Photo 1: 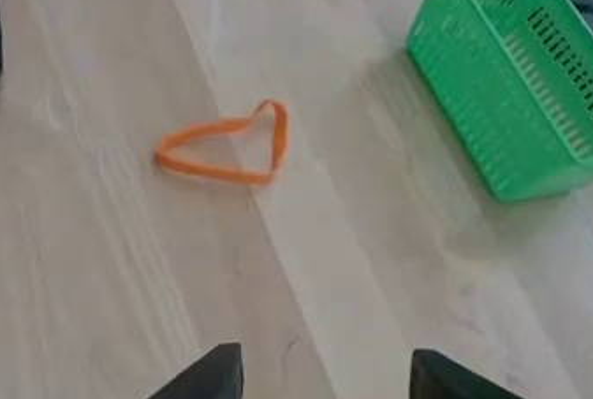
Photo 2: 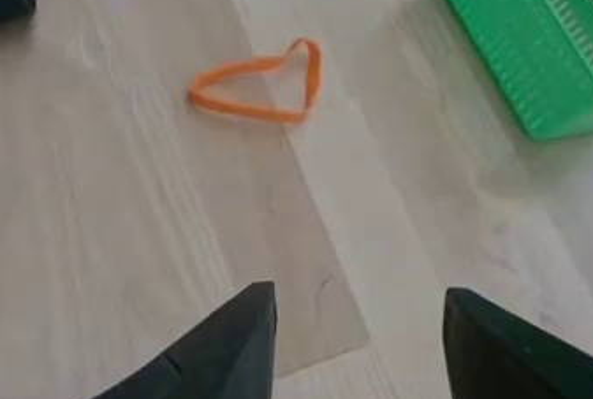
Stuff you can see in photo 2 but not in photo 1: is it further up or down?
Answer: down
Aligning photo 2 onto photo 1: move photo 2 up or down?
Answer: down
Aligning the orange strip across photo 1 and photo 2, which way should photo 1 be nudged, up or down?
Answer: up
